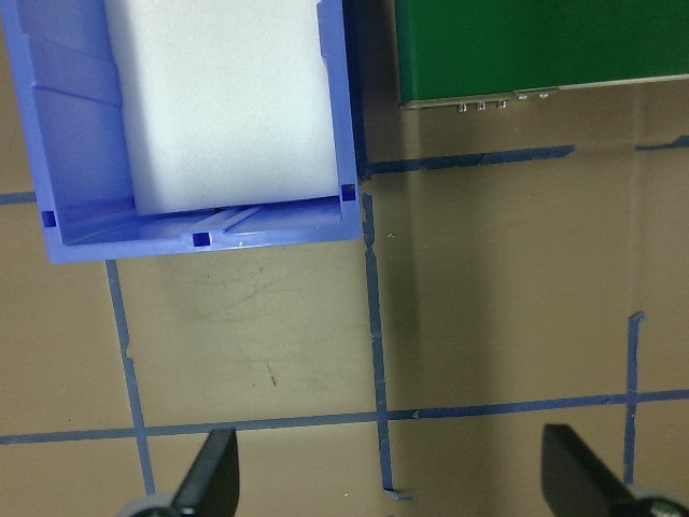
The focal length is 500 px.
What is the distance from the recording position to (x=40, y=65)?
304mm

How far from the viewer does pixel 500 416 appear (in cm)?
48.2

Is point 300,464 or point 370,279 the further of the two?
point 300,464

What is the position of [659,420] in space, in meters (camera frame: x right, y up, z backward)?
(0.298, -0.155, -0.477)

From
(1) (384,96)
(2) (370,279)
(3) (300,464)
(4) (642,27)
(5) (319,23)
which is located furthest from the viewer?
(3) (300,464)

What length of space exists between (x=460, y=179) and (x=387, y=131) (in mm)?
76

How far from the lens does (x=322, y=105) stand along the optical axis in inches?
15.56

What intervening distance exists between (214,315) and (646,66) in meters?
0.403

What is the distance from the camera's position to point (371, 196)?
44.3cm

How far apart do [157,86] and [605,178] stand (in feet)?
1.257

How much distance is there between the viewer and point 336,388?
18.96 inches

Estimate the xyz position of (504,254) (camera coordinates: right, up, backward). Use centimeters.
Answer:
(14.0, 0.4, -45.0)

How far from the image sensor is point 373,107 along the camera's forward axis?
0.427 metres

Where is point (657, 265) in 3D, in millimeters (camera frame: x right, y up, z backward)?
(277, -6, -447)

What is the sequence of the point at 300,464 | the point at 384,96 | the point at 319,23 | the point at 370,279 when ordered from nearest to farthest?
the point at 319,23, the point at 384,96, the point at 370,279, the point at 300,464

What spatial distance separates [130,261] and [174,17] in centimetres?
21.5

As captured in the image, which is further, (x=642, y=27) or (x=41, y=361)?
(x=41, y=361)

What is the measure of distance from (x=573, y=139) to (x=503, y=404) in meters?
0.252

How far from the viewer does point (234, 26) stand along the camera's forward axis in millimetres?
388

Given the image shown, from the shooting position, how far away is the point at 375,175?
1.441ft

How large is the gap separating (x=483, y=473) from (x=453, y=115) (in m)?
0.345

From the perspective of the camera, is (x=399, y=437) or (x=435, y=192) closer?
(x=435, y=192)

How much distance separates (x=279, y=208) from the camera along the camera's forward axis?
41.4 cm
